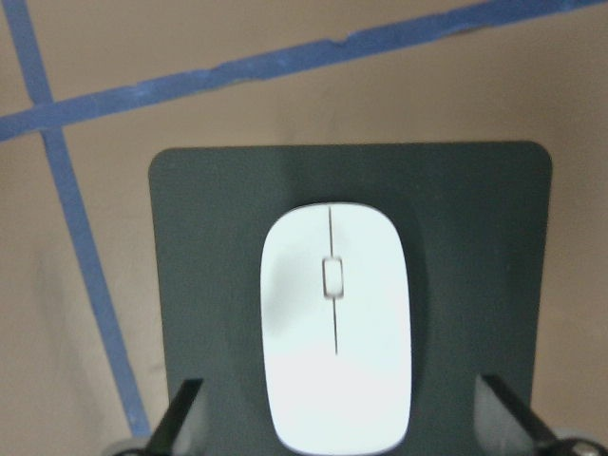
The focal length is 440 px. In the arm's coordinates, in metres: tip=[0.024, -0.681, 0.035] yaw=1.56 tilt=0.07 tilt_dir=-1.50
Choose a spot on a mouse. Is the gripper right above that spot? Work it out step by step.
Mouse: pixel (335, 333)
Spot straight below the gripper: (338, 364)
Gap right in the image ≈ 0.000 m
Gap up in the image ≈ 0.014 m
Image right, in the arm's axes = (cos(yaw), sin(yaw)) = (cos(1.56), sin(1.56)) = (0.011, 1.000)
Image up, in the arm's axes = (-sin(yaw), cos(yaw)) = (-1.000, 0.011)
Move = gap right × image right + gap up × image up = 0.000 × (0.011, 1.000) + 0.014 × (-1.000, 0.011) = (-0.014, 0.000) m
Goal = tip + move = (0.024, -0.681) + (-0.014, 0.000) = (0.010, -0.681) m
Distance to move = √((-0.014)² + 0.000²) = 0.014 m
Lined up (within 0.02 m)? 0.014 < 0.02, so yes
